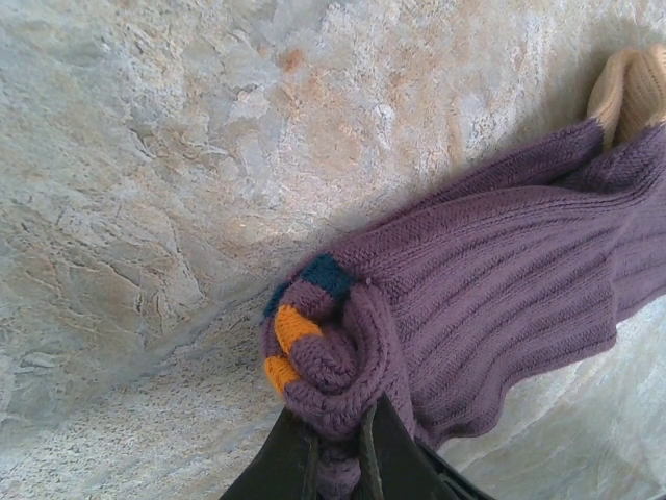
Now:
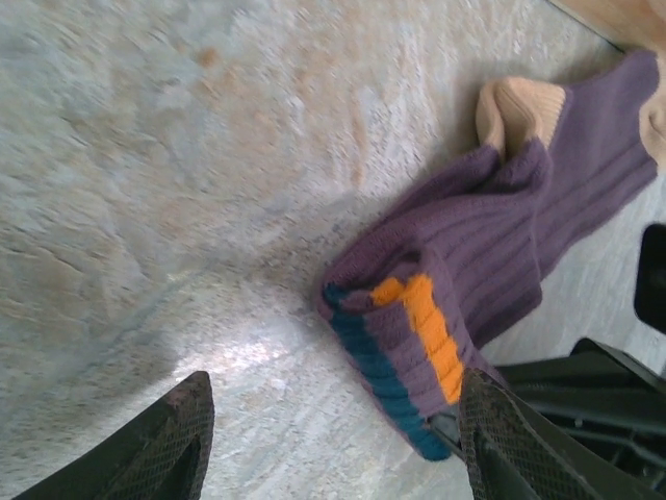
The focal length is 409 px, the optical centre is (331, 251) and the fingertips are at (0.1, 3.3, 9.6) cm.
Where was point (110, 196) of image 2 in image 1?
[174, 212]
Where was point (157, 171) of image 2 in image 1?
[225, 186]
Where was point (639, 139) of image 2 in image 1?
out of view
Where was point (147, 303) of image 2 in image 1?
[202, 320]
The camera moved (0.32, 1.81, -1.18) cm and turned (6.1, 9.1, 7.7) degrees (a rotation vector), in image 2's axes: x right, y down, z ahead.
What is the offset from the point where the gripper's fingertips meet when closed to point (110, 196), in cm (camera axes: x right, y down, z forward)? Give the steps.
Same point in image 1: (174, 212)
Lens distortion: small
With the camera's turn undone = (174, 212) rotated by (-6.1, -9.1, -7.7) degrees = (93, 282)
Disparity in y = 282 - 196 = 86 px
Pixels from centre = 282 - 251 = 31 px
Depth = (focal length * move down - pixels from centre * move ahead) / disparity = (409 * 1.81 - 31 * (-1.18)) / 86 = (740.29 - (-36.58)) / 86 = 776.87 / 86 = 9.0 cm
Right of the camera = (x - centre x) * depth / focal length = (110 - 331) * 9.0 / 409 = -4.9 cm
Down from the camera = (y - centre y) * depth / focal length = (196 - 251) * 9.0 / 409 = -1.2 cm
From the fingertips = (right, down, depth) - fingertips = (-4.9, -1.2, 9.0) - (0.1, 3.3, 9.6) = (-5.0, -4.5, -0.6) cm
Would closing now pinch that exact spot? no
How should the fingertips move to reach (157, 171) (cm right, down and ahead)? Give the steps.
Same point in image 1: (225, 186)
Lens distortion: small
With the camera's turn undone = (225, 186) rotated by (-6.1, -9.1, -7.7) degrees = (148, 248)
Disparity in y = 248 - 171 = 77 px
Pixels from centre = 248 - 251 = -3 px
Depth = (focal length * move down - pixels from centre * move ahead) / disparity = (409 * 1.81 - (-3) * (-1.18)) / 77 = (740.29 - 3.54) / 77 = 736.75 / 77 = 9.6 cm
Right of the camera = (x - centre x) * depth / focal length = (157 - 331) * 9.6 / 409 = -4.1 cm
Down from the camera = (y - centre y) * depth / focal length = (171 - 251) * 9.6 / 409 = -1.9 cm
From the fingertips = (right, down, depth) - fingertips = (-4.1, -1.9, 9.6) - (0.1, 3.3, 9.6) = (-4.2, -5.2, 0.0) cm
Would closing now pinch that exact spot? no
